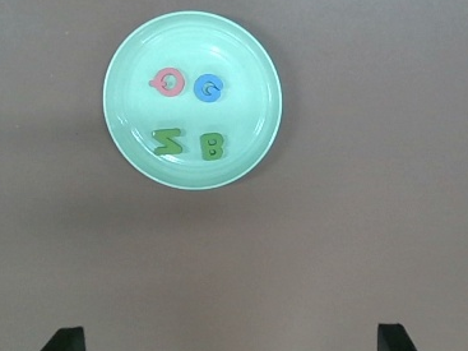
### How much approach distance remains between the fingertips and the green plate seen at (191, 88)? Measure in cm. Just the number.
41.4

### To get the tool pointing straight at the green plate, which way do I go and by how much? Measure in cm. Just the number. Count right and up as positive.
(-6.8, 8.7)

